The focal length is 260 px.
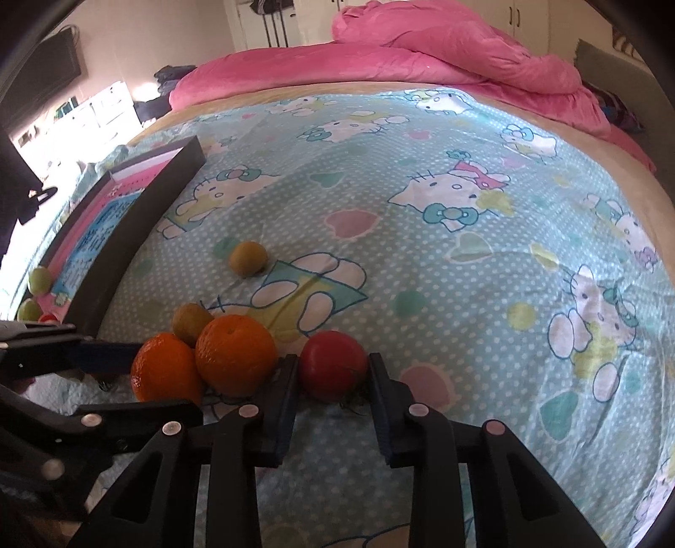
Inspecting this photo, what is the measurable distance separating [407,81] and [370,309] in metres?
0.621

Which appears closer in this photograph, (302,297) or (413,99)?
(302,297)

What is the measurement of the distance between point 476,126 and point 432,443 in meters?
0.384

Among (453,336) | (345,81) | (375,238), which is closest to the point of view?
(453,336)

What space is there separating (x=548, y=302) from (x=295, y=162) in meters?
0.243

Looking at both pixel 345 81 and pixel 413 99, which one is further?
pixel 345 81

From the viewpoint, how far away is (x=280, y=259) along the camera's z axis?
0.538 feet

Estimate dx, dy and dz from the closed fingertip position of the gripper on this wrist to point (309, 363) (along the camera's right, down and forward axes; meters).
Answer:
(-0.012, -0.008, -0.023)

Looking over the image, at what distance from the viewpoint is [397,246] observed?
15.7 cm

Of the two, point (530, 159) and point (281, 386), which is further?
point (530, 159)

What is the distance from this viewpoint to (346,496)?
81 mm

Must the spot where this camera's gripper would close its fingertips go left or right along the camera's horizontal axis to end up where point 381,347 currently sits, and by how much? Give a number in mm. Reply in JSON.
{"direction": "right", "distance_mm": 21}

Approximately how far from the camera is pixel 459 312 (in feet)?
0.406

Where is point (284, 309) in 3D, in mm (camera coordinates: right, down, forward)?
(-28, 8, 145)

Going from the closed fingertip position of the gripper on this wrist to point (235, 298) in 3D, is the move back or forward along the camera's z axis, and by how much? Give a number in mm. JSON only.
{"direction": "forward", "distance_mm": 24}

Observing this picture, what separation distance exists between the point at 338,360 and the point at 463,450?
6.0 centimetres

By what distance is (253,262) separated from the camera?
0.154m

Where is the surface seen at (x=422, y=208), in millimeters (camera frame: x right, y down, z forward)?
(63, -62, 173)

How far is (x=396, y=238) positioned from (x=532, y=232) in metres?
0.109

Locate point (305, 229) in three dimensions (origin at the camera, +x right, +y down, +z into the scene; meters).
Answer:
(-0.020, -0.046, 0.176)

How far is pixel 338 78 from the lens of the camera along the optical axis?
47.0 centimetres

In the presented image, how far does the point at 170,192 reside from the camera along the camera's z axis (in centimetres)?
22.1

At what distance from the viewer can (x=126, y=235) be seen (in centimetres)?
17.4

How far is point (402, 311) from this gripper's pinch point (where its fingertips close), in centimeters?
4.4

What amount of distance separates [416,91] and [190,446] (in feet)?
1.585

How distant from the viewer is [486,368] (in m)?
0.103

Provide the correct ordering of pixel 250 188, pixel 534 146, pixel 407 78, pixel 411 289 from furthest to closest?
pixel 407 78
pixel 534 146
pixel 250 188
pixel 411 289
